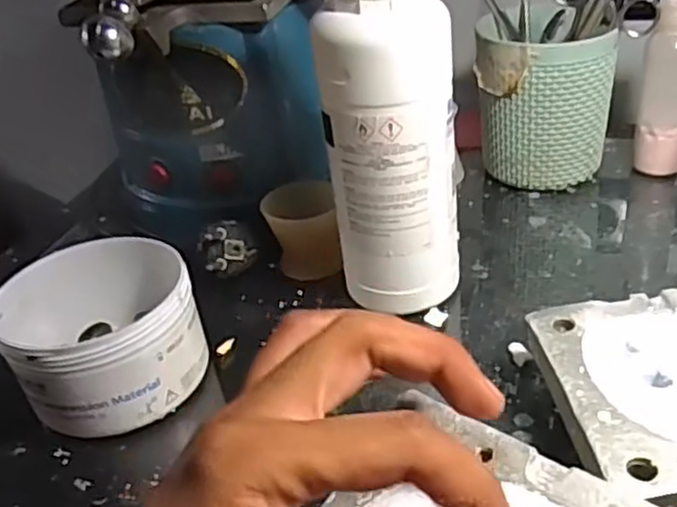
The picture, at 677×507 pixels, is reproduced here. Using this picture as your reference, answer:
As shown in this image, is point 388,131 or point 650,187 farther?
point 650,187

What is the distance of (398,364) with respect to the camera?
0.212m

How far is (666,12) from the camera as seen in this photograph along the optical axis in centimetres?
45.6

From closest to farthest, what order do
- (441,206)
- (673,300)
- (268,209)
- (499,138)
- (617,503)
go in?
(617,503) < (673,300) < (441,206) < (268,209) < (499,138)

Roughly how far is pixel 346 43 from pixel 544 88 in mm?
184

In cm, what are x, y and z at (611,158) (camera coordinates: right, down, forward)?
(21.6, -7.6, 54.9)

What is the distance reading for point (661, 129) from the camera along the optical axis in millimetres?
488

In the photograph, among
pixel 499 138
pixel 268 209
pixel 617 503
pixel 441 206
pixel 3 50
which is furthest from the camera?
pixel 3 50

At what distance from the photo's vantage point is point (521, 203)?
0.500m

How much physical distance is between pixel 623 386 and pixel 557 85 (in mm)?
239

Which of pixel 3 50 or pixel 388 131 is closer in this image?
pixel 388 131

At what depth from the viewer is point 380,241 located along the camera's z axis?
0.378 metres

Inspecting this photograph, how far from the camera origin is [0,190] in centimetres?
94.4

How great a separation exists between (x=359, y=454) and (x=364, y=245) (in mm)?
212

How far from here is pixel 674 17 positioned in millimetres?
453

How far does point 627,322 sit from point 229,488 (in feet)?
0.706

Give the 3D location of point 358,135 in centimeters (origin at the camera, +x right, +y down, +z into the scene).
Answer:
(1.0, -5.7, 34.8)

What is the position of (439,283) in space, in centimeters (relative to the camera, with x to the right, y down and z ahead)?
(5.8, 1.7, 40.0)

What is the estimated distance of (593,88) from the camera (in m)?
0.468

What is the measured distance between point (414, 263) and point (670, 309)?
0.132 metres

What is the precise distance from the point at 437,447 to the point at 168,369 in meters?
0.198

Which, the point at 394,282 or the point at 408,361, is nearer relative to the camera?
the point at 408,361

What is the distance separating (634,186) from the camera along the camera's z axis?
0.523 m
